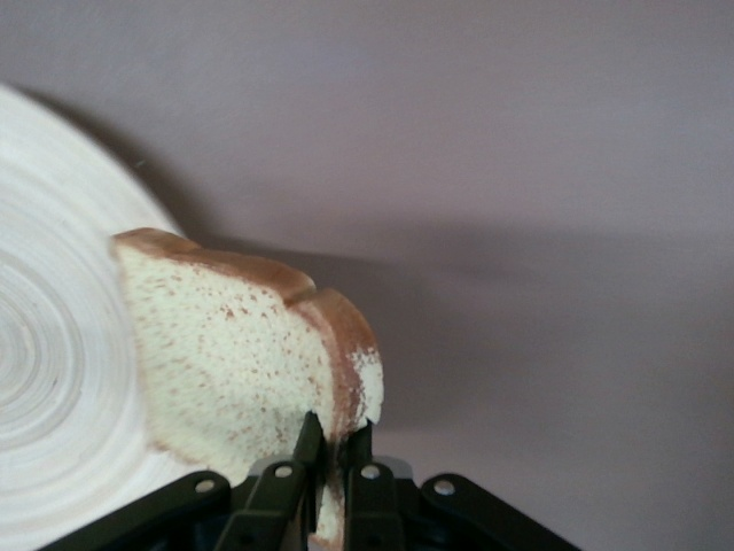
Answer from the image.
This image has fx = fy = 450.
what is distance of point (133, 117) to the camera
Approximately 23.0 cm.
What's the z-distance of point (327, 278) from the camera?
Maybe 26.0 cm.
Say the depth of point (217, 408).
Estimated at 17.3 cm.
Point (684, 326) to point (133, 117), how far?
Around 35.3 cm.
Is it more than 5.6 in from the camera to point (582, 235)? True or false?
true
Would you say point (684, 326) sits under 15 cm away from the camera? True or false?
false
